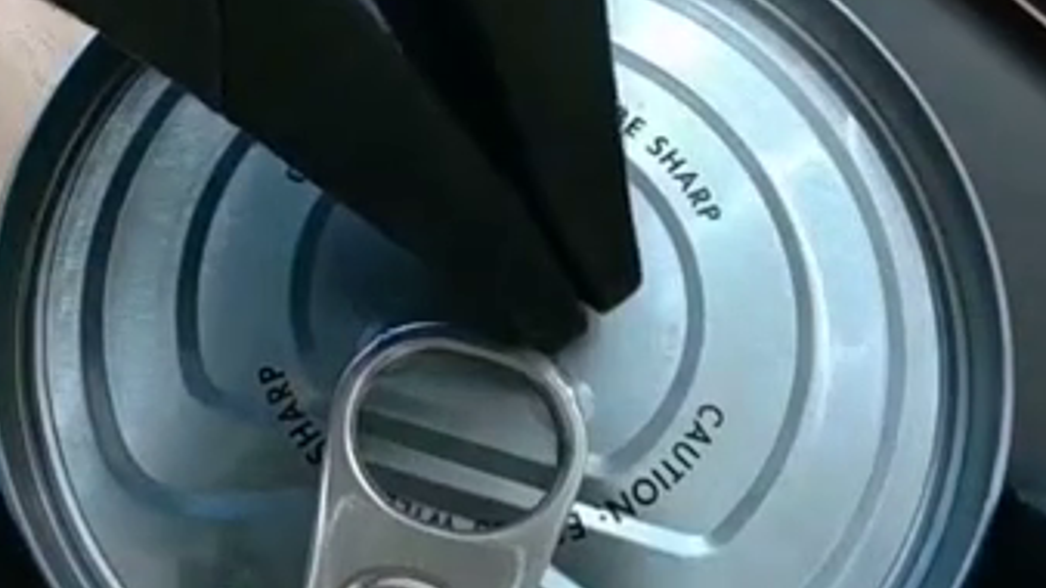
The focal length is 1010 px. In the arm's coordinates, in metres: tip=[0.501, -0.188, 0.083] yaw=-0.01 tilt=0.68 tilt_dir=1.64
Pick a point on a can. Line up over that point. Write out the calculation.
Can: at (790, 376)
Where the gripper would land: (491, 454)
Gap right in the picture ≈ 0.026 m
Gap up in the picture ≈ 0.004 m
Picture right, in the arm's axes = (cos(yaw), sin(yaw)) = (cos(-0.01), sin(-0.01)) = (1.000, -0.010)
Picture up, in the arm's axes = (-sin(yaw), cos(yaw)) = (0.010, 1.000)
Move = gap right * picture right + gap up * picture up = 0.026 * (1.000, -0.010) + 0.004 * (0.010, 1.000) = (0.026, 0.004) m
New position = tip + move = (0.501, -0.188) + (0.026, 0.004) = (0.527, -0.184) m
Length of the move = sqrt(0.026^2 + 0.004^2) = 0.026 m
Lined up before moving (within 0.02 m)? 0.026 >= 0.02, so no
